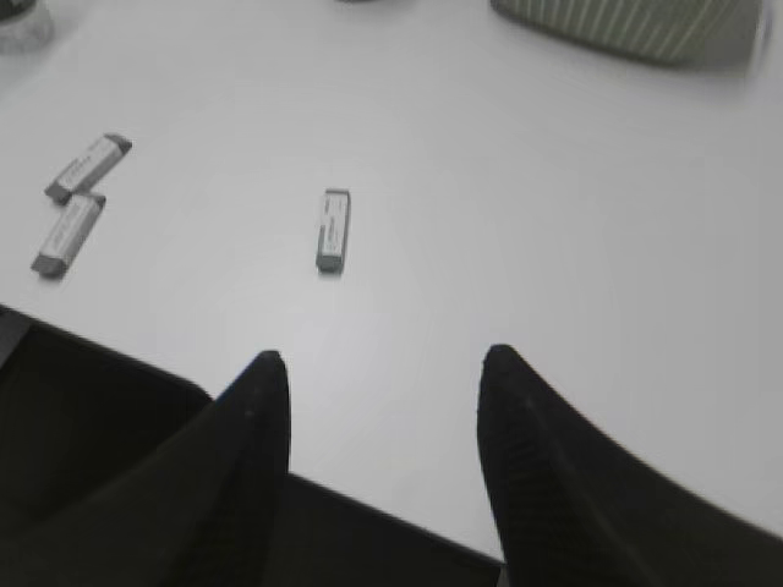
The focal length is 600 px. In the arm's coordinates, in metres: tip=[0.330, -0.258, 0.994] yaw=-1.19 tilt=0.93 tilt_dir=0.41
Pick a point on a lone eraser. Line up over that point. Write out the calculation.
Lone eraser: at (334, 229)
Spot straight below the gripper: (399, 519)
Gap right in the image ~ -0.036 m
Gap up in the image ~ 0.163 m
Image right, in the arm's axes = (cos(yaw), sin(yaw)) = (cos(-1.19), sin(-1.19)) = (0.372, -0.928)
Image up, in the arm's axes = (-sin(yaw), cos(yaw)) = (0.928, 0.372)
Move = gap right * image right + gap up * image up = -0.036 * (0.372, -0.928) + 0.163 * (0.928, 0.372) = (0.138, 0.094) m
Target = tip + move = (0.330, -0.258) + (0.138, 0.094) = (0.468, -0.164) m
Length of the move = sqrt(0.138**2 + 0.094**2) = 0.167 m
Lined up before moving (within 0.02 m)? 0.167 >= 0.02, so no
